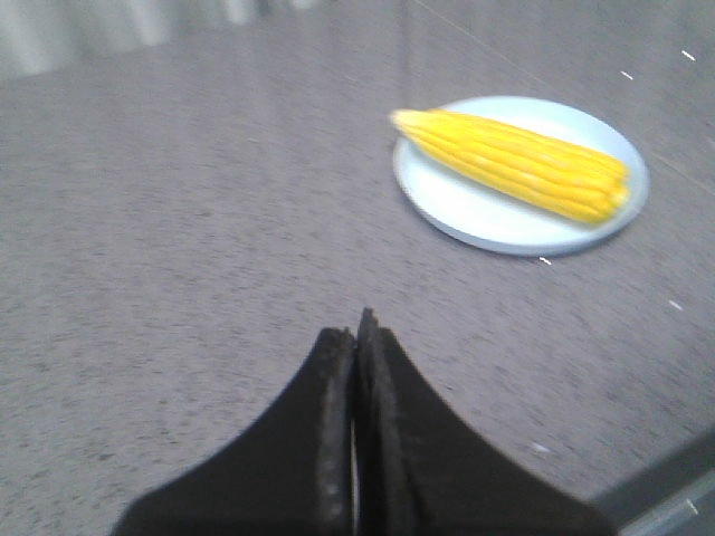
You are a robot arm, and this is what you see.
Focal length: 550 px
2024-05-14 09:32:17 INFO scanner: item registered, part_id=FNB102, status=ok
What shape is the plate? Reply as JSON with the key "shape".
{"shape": "round"}
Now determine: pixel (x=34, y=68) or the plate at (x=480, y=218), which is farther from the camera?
pixel (x=34, y=68)
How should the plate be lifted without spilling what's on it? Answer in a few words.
Keep it level and lift slowly.
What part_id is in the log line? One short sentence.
The part_id in the log line is FNB102.
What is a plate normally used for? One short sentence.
A plate is normally used for holding or serving food.
